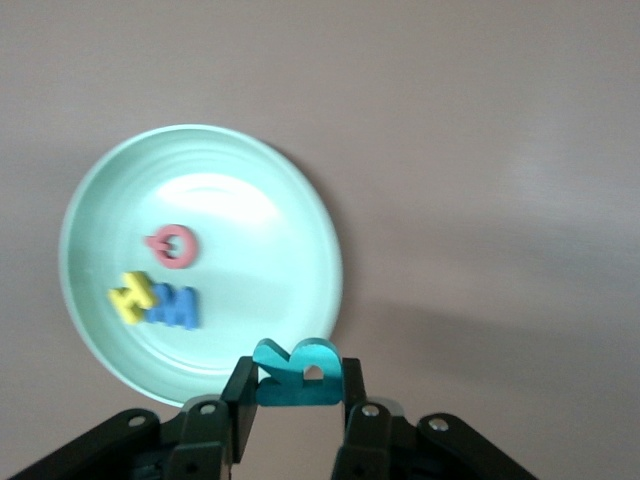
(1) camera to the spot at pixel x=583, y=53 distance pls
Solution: From the viewpoint of this photo, the spot at pixel x=583, y=53 is 24.6cm away.
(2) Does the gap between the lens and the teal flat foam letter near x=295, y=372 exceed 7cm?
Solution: Yes.
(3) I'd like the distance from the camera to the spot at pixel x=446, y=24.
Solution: The camera's distance to the spot at pixel x=446, y=24 comes out to 25.3cm.
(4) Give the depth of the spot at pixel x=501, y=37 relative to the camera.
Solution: In camera coordinates, the spot at pixel x=501, y=37 has a depth of 25.0cm.
